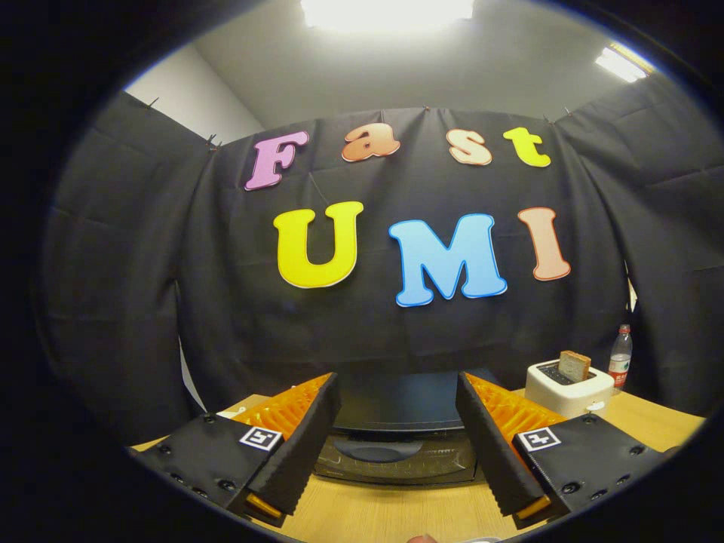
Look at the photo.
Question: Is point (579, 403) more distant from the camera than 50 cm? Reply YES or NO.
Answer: NO

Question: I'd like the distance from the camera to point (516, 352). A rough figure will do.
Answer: 64 cm

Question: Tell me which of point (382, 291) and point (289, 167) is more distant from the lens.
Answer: point (289, 167)

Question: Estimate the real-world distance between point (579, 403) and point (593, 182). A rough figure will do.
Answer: 98 cm

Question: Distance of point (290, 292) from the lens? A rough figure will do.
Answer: 80 cm

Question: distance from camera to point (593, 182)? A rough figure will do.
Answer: 60 cm

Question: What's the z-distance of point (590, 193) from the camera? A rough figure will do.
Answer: 62 cm

